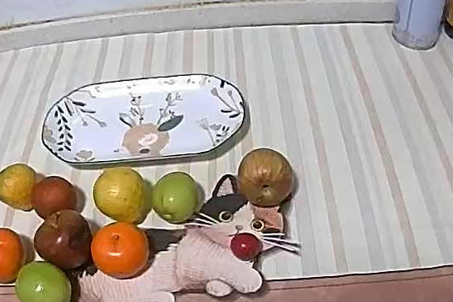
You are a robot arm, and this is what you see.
The estimated length of the oval white patterned plate is 28.5 cm.
The range from the camera to the striped cream counter cloth is 58.7 cm.
The camera sees the green apple located at column 42, row 286 at a depth of 51.8 cm.
In terms of distance to the camera, between the oval white patterned plate and the dark red apple located at column 65, row 237 the larger belongs to the oval white patterned plate.
